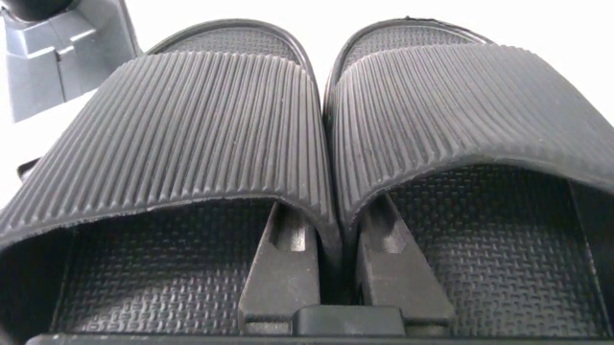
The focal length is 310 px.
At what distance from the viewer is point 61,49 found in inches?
13.03

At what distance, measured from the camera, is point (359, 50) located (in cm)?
14.4

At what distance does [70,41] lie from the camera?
1.095 ft

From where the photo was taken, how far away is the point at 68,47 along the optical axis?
33.2cm

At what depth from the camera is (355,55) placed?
141 mm

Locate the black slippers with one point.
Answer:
(307, 125)

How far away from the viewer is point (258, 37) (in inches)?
5.66

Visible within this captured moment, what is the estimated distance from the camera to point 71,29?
33.4 cm
